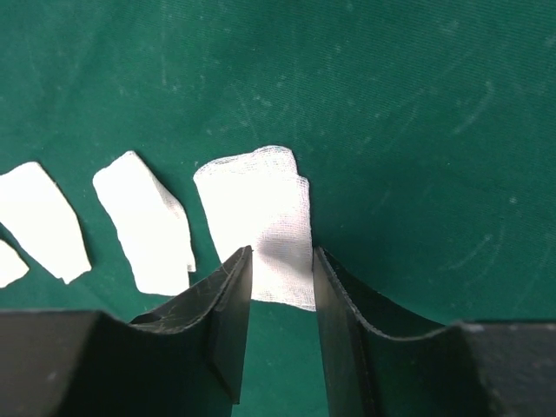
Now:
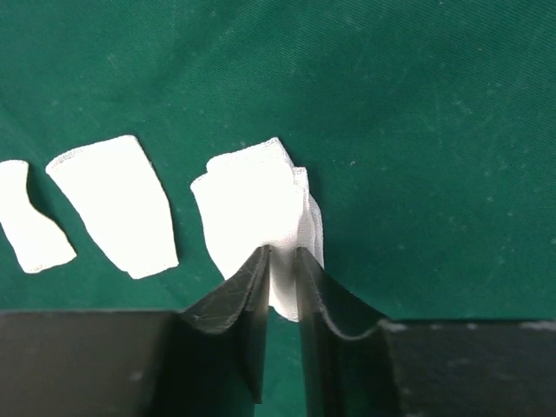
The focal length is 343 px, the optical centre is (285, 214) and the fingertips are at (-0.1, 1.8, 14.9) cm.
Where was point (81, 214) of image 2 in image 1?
[12, 232]
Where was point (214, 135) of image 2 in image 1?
[91, 153]
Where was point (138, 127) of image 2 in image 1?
[39, 154]
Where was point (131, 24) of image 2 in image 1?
[6, 70]
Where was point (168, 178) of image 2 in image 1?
[71, 194]
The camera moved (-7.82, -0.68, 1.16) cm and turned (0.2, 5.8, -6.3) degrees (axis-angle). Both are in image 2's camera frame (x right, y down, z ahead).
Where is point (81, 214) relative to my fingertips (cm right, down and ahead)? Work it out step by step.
Match in image 1: (12, 232)
Lens distortion: small
With the camera's turn undone = (12, 232) rotated by (-0.2, -5.8, 6.3) degrees = (-50, 200)
Shift in x = -50 − 81 = -131 px
Pixels from centre = -50 − 285 = -335 px
Depth = (focal length × move right − pixels from centre × move ahead) ÷ shift = (343 × (-7.82) − (-335) × 1.16) ÷ (-131) = (-2682.26 − (-388.6)) ÷ (-131) = -2293.66 ÷ (-131) = 17.5 cm
Right of the camera = (x − centre x) × depth ÷ focal length = (81 − 285) × 17.5 ÷ 343 = -10.4 cm
Down from the camera = (y − centre y) × depth ÷ focal length = (214 − 214) × 17.5 ÷ 343 = 0.0 cm
From the fingertips = (right, down, depth) − fingertips = (-10.4, 0.0, 17.5) − (-0.1, 1.8, 14.9) = (-10.3, -1.8, 2.6) cm
Between the fingers? no
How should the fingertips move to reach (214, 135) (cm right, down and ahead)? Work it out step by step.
Match in image 1: (91, 153)
Lens distortion: small
With the camera's turn undone = (91, 153) rotated by (-0.2, -5.8, 6.3) degrees = (51, 126)
Shift in x = 51 − 214 = -163 px
Pixels from centre = 51 − 285 = -234 px
Depth = (focal length × move right − pixels from centre × move ahead) ÷ shift = (343 × (-7.82) − (-234) × 1.16) ÷ (-163) = (-2682.26 − (-271.44)) ÷ (-163) = -2410.82 ÷ (-163) = 14.8 cm
Right of the camera = (x − centre x) × depth ÷ focal length = (214 − 285) × 14.8 ÷ 343 = -3.1 cm
Down from the camera = (y − centre y) × depth ÷ focal length = (135 − 214) × 14.8 ÷ 343 = -3.4 cm
From the fingertips = (right, down, depth) − fingertips = (-3.1, -3.4, 14.8) − (-0.1, 1.8, 14.9) = (-3.0, -5.2, -0.1) cm
Between the fingers? no
